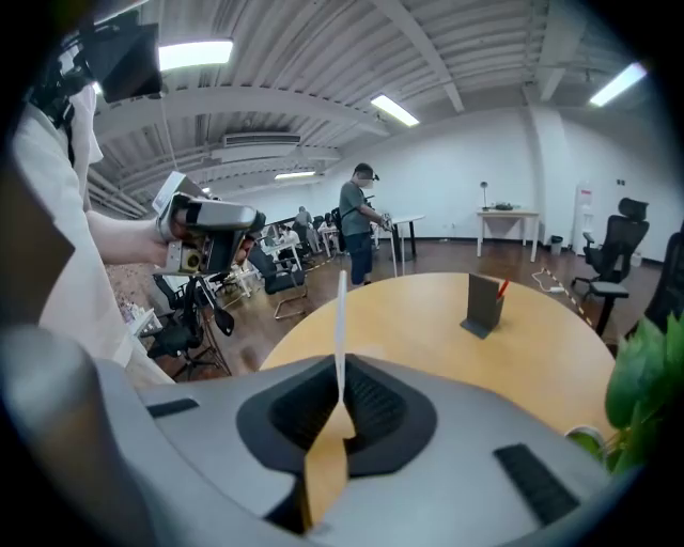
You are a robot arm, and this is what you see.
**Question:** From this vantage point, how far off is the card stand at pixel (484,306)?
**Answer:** 32.0 centimetres

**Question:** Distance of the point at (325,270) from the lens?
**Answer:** 356.6 centimetres

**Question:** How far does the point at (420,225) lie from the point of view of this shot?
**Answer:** 365.0 centimetres

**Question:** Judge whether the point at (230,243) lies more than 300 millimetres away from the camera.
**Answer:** no

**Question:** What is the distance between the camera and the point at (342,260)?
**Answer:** 401.3 centimetres

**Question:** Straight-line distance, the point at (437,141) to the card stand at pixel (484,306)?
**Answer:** 389.3 centimetres

